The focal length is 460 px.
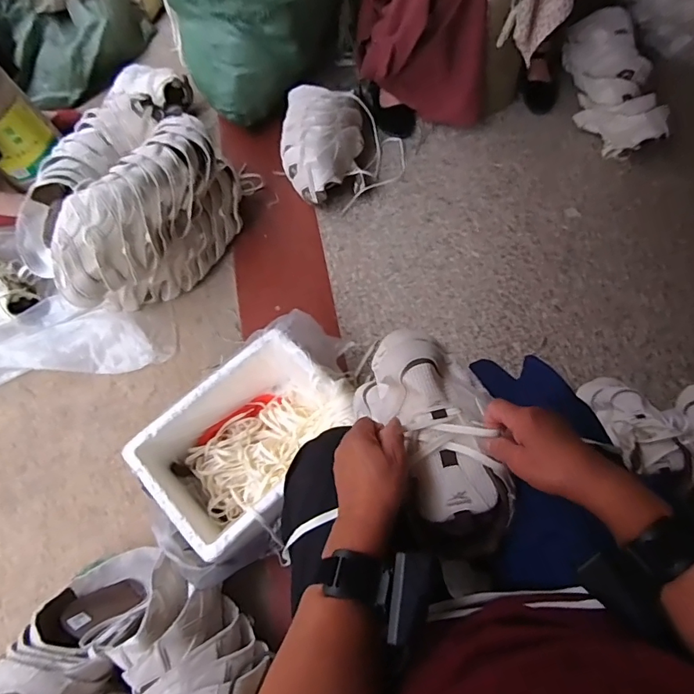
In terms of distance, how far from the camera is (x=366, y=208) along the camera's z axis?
1187 mm

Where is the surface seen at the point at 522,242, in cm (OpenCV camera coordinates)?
(42.9, -24.8, 110.3)

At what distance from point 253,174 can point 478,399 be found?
944 millimetres

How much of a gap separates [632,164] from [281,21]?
934 mm

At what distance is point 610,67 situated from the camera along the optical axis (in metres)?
1.199

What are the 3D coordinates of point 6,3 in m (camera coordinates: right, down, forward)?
(-0.997, -1.007, 1.583)

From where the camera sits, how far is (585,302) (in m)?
1.008

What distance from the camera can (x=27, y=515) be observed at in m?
1.000

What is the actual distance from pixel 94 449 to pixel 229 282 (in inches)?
18.34

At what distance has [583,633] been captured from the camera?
0.311 m

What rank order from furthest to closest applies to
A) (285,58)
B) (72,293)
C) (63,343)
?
(285,58)
(63,343)
(72,293)

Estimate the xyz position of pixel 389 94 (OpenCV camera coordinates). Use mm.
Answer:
(120, -664, 1288)

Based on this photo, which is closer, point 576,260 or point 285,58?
point 576,260

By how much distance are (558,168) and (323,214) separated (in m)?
0.625

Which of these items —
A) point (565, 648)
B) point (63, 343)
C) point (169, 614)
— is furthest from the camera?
point (63, 343)

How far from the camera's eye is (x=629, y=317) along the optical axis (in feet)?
3.234

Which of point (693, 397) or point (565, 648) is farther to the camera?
point (693, 397)

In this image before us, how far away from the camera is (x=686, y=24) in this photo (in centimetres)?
125.4

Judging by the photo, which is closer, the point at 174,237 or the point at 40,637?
the point at 40,637

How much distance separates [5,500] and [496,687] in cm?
109.8

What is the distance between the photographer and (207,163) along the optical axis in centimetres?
105.7

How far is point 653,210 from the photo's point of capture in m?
1.103

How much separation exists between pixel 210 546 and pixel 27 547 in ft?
1.728
